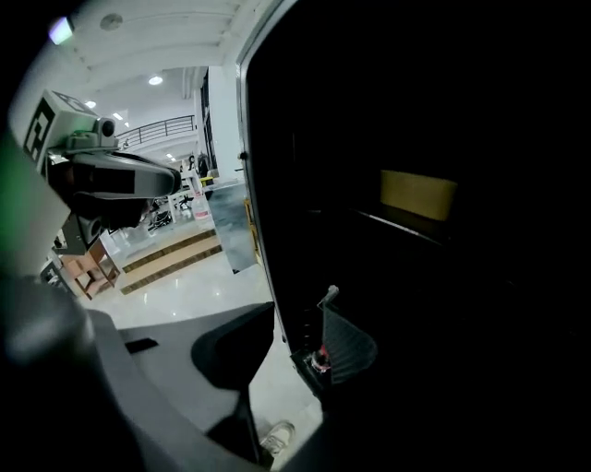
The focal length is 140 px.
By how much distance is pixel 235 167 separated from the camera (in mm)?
1818

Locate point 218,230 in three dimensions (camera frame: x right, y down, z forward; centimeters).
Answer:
(-66.5, -4.2, 107.9)

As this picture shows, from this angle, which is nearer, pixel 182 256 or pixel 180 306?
pixel 180 306

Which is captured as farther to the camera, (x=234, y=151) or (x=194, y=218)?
(x=194, y=218)

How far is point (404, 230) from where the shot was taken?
10.5 centimetres

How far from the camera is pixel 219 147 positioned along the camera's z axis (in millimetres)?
2187

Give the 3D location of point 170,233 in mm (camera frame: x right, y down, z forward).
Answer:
(-1990, -36, 1739)

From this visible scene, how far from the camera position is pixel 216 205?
39.14 inches

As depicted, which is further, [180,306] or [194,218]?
[194,218]

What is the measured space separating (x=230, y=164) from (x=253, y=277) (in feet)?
5.832

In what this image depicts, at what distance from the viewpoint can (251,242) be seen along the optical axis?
1.322 m

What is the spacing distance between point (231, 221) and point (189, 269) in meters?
0.914

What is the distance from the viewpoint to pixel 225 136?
1.745 metres

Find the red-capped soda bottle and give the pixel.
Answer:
(320,359)

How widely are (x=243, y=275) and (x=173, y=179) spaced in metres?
1.372

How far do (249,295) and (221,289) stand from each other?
30.5 centimetres

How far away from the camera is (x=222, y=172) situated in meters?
2.558

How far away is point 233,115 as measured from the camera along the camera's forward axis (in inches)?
52.23
